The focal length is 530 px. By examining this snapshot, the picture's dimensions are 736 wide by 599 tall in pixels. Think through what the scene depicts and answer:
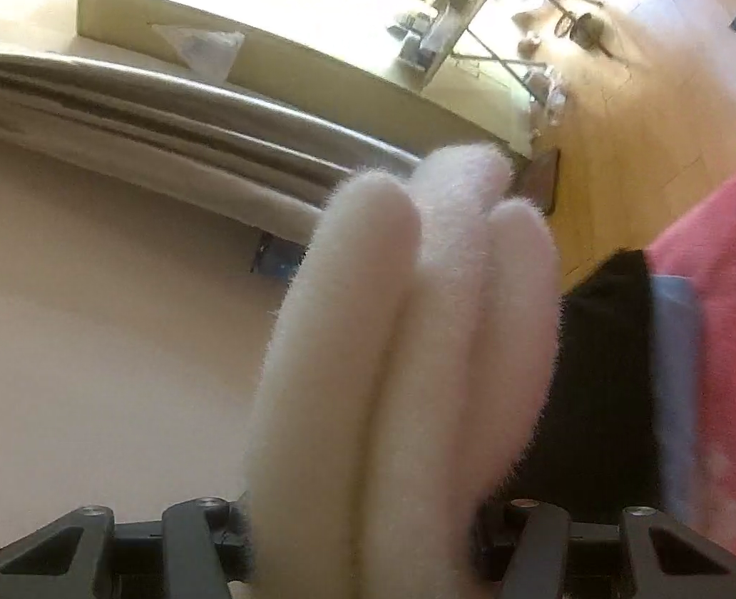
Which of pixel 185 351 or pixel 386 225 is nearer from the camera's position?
pixel 386 225

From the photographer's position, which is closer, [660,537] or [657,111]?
[660,537]

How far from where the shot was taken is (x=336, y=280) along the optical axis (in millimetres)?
93

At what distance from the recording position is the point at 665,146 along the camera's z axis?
113.8cm

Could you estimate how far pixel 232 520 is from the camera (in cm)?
9.0

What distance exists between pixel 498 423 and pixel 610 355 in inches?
8.20

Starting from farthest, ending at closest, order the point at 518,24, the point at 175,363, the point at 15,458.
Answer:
the point at 518,24 → the point at 175,363 → the point at 15,458

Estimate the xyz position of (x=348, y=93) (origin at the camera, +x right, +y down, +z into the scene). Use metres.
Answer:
(-0.063, -0.675, 1.649)

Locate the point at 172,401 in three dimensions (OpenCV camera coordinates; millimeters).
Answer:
(-531, 268, 1356)

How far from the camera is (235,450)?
136.7 cm

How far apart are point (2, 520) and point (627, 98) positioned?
6.762ft

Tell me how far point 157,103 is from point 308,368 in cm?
149.8

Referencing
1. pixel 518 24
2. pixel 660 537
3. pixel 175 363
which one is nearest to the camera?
pixel 660 537

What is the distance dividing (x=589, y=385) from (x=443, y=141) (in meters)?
1.569

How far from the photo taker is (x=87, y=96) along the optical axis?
4.317ft

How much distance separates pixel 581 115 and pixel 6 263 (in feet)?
6.037

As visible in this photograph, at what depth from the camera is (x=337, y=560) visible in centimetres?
8.3

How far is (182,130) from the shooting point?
137.6 cm

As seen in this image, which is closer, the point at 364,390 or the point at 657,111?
the point at 364,390

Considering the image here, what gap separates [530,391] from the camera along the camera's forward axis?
0.098 m

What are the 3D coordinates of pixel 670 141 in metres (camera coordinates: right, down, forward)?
(0.740, -0.408, 1.126)

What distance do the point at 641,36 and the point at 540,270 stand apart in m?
1.716

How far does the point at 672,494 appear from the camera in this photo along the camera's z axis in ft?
0.772
